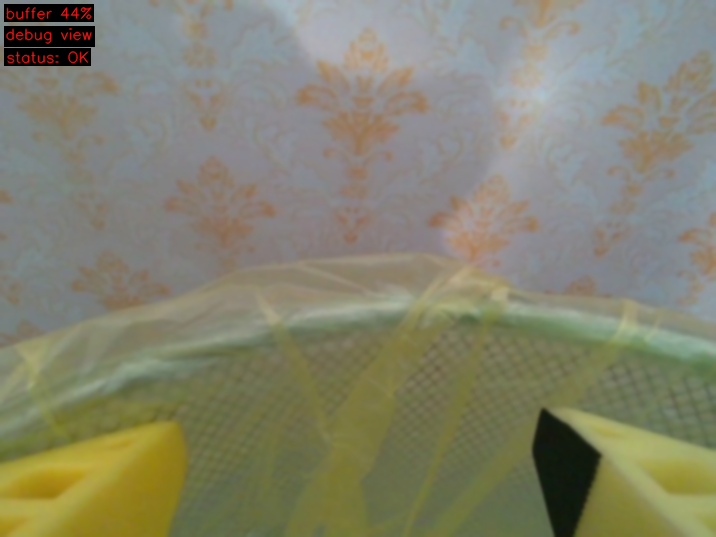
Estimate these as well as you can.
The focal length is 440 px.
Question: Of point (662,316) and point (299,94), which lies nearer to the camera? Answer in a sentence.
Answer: From the camera's viewpoint, the closer of point (662,316) and point (299,94) is point (662,316).

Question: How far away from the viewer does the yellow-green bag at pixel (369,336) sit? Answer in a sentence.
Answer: The camera sees the yellow-green bag at pixel (369,336) at a depth of 10.1 cm.

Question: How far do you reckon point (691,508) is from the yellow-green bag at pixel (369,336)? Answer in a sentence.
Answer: The direct distance between point (691,508) and the yellow-green bag at pixel (369,336) works out to 6.2 cm.

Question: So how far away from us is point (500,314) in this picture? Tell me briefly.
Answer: In camera coordinates, point (500,314) has a depth of 10.3 cm.

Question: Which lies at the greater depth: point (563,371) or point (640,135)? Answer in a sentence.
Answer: Of the two, point (563,371) and point (640,135), the farther is point (640,135).

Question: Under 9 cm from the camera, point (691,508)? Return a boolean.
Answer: True

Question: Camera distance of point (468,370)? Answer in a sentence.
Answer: In this image, the depth of point (468,370) is roughly 11.1 cm.

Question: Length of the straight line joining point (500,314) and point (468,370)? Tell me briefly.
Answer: Straight-line distance, point (500,314) to point (468,370): 1.8 cm.

